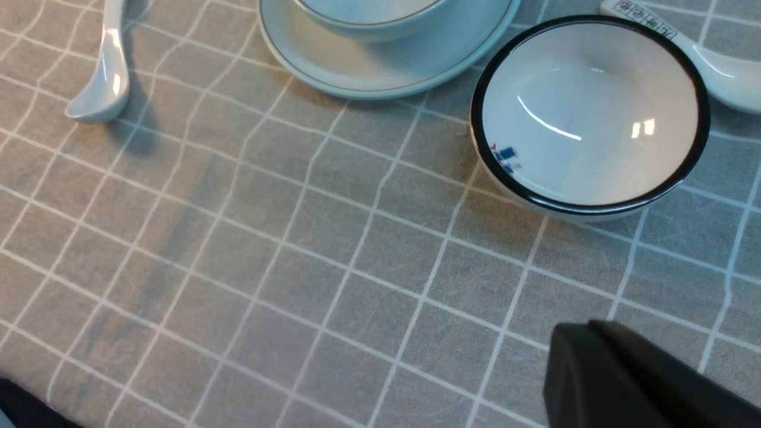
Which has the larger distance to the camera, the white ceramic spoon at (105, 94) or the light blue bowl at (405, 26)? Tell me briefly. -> The white ceramic spoon, by depth.
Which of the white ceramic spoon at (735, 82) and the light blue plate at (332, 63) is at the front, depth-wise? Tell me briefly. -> The white ceramic spoon, I think.
